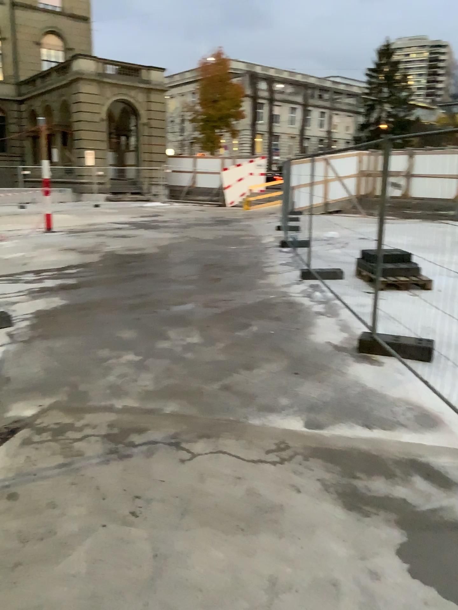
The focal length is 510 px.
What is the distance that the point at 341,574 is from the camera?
2096mm

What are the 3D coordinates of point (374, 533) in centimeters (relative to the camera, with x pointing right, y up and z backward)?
(68, -110, -235)

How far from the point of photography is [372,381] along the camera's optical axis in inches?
167

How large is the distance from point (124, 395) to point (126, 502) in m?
1.45

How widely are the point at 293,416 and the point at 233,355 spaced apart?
1322 millimetres

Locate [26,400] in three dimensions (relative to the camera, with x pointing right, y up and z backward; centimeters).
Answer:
(-154, -78, -386)

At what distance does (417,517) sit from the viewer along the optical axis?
249 cm

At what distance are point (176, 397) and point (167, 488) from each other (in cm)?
124

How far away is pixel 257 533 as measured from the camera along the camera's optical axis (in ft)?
7.66

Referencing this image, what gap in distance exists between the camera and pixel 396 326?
487cm

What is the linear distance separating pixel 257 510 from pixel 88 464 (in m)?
1.03

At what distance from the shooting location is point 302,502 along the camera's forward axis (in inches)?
102

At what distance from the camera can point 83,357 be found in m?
4.73

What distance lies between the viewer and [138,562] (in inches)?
83.7

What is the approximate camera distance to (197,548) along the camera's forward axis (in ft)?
7.31

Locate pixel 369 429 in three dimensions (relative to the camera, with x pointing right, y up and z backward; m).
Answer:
(0.96, -0.89, -3.43)

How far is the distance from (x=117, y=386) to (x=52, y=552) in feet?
6.49
